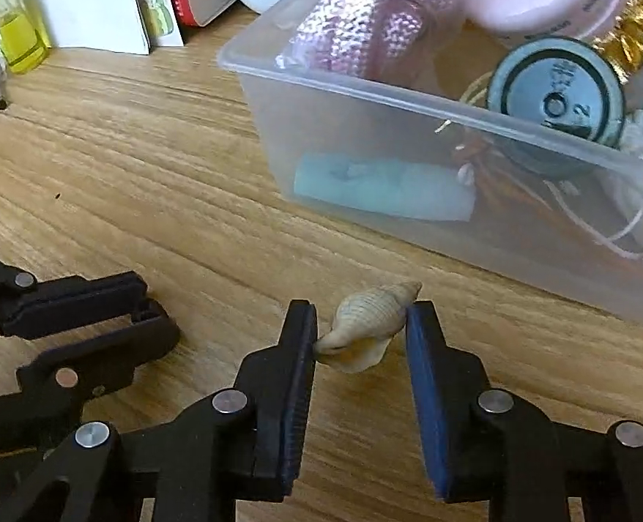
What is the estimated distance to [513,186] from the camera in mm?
114

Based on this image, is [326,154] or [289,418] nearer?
[289,418]

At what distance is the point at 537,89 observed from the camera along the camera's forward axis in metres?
0.106

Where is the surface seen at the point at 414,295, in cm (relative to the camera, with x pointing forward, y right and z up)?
(13.2, 2.7, -1.0)

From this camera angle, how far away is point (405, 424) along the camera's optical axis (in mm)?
136

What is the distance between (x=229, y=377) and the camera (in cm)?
15.2

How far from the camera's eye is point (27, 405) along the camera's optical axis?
102mm

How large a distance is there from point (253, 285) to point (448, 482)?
0.116 meters

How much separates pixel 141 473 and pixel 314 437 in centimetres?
7.7

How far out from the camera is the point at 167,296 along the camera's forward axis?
0.565 ft

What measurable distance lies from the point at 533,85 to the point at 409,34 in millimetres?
38

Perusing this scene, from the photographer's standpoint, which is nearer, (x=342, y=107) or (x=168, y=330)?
(x=342, y=107)

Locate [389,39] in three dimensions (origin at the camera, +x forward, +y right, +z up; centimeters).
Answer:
(11.3, 1.8, 6.1)

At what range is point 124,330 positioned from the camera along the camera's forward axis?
139mm

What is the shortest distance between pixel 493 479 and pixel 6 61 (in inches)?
17.27

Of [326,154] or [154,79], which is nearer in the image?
[326,154]

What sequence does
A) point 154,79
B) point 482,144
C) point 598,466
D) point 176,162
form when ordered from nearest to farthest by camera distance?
point 598,466 → point 482,144 → point 176,162 → point 154,79

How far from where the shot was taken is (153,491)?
7.1 centimetres

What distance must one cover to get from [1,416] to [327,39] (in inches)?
5.41

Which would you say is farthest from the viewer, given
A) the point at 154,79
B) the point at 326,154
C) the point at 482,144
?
the point at 154,79

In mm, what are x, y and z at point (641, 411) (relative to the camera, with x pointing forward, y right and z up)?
(122, 108, -56)

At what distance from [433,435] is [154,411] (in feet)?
0.352

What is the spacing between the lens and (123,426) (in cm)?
14.5
